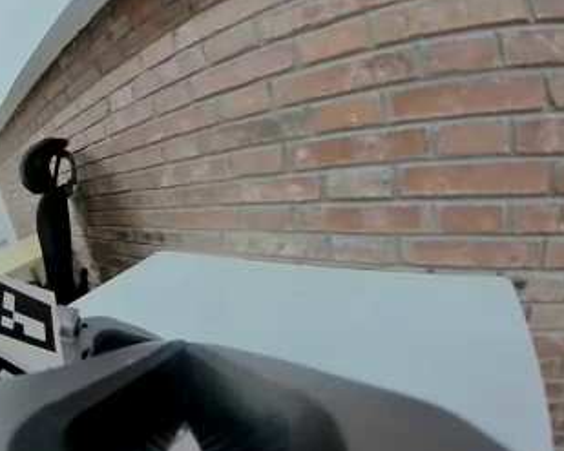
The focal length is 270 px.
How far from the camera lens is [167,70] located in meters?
0.510

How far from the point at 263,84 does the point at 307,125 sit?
0.105m

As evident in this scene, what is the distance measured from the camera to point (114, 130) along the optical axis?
639mm

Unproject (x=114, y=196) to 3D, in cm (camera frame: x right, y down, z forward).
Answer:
(-51.2, -8.9, 74.3)

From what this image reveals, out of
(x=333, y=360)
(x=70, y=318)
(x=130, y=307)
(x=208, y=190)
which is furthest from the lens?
(x=208, y=190)

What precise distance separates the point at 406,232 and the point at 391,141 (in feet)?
0.486

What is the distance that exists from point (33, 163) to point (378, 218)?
32.46 inches

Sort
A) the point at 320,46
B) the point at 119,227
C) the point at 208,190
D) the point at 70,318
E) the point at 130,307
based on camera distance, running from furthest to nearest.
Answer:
the point at 119,227
the point at 208,190
the point at 130,307
the point at 320,46
the point at 70,318

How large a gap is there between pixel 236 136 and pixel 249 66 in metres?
0.132

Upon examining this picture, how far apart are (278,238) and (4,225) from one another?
2287 mm

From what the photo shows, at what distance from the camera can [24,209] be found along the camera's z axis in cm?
119.3

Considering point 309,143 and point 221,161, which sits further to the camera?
point 221,161

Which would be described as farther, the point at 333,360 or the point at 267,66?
the point at 267,66

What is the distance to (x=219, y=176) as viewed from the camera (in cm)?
56.6

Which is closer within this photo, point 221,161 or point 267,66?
point 267,66

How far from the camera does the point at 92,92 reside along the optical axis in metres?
0.618

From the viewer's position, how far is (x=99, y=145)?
685 mm

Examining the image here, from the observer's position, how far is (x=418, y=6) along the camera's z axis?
32.8 cm

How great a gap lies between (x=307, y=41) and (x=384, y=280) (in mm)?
409

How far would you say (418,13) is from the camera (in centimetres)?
33.3

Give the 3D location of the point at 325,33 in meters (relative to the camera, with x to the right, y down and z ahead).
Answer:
(0.083, -0.292, 0.388)

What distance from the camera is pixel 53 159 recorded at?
0.658m

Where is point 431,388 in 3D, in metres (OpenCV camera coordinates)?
(0.169, 0.172, 0.279)
